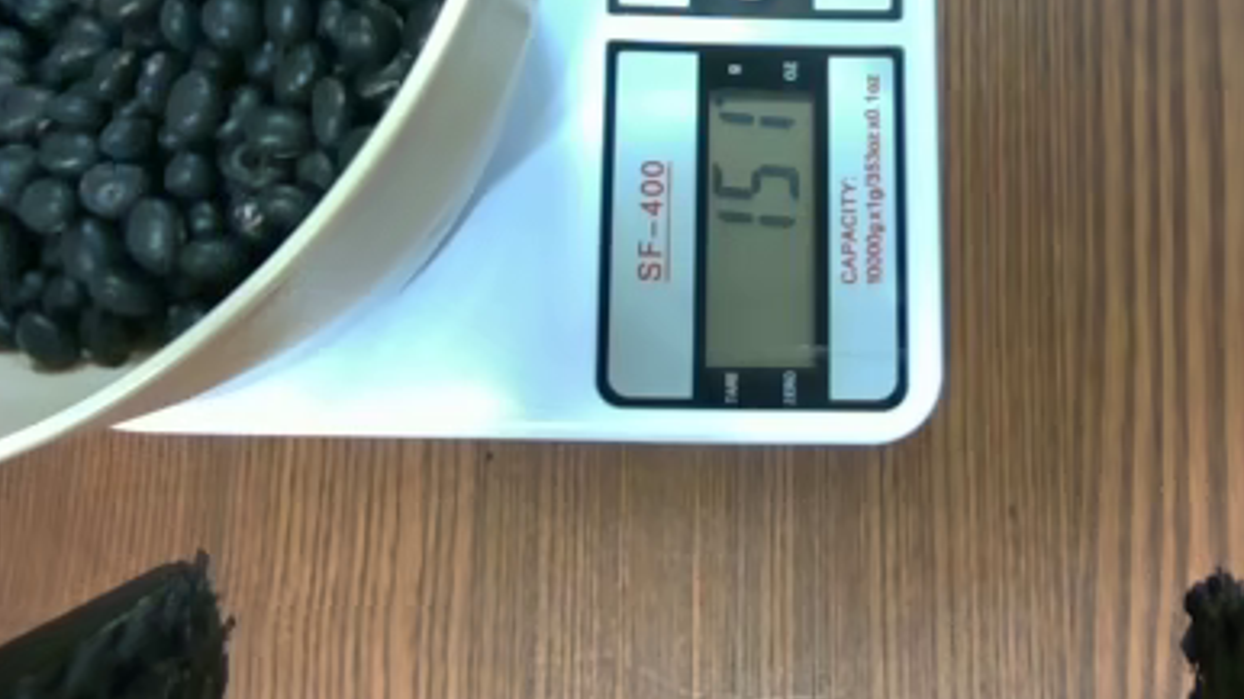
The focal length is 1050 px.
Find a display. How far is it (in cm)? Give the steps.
Pixel: (765, 198)
Edges: (762, 366), (766, 92)
Size in the image = √((766 - 762)² + (366 - 92)²) = 274 px
Actual size ≈ 5.1 cm
Distance = focal length × actual size / size in the image = 1050 × 5.1 / 274 = 19.5 cm
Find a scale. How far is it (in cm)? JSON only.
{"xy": [678, 288], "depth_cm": 19.0}
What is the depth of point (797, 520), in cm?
20.2
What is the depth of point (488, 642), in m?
0.204
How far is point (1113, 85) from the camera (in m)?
0.210
